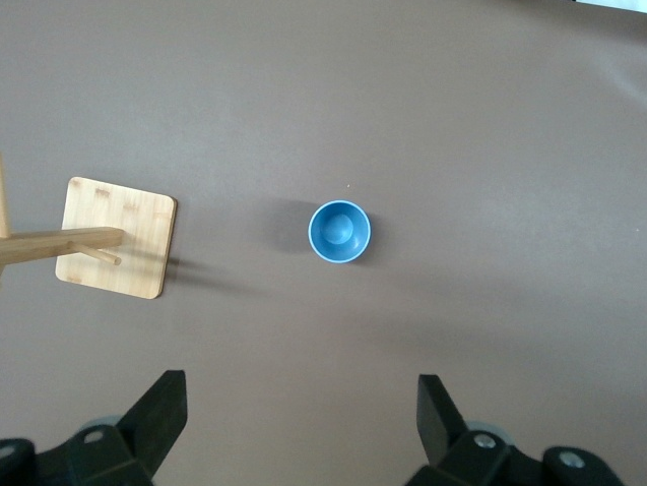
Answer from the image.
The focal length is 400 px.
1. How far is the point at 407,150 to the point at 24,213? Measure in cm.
59.1 cm
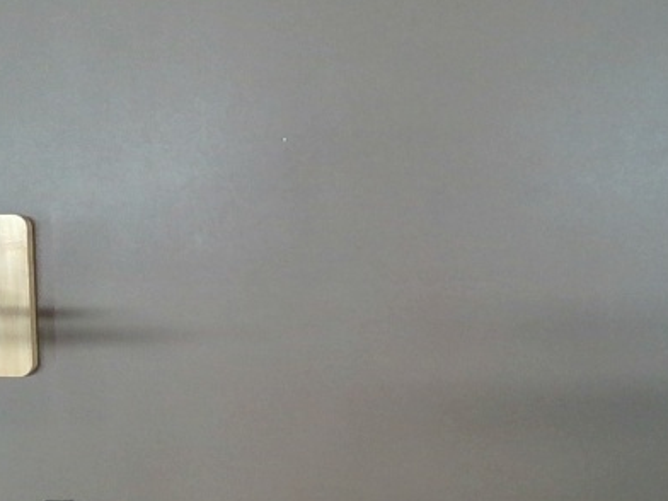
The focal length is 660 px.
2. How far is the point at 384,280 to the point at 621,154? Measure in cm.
25.3 cm
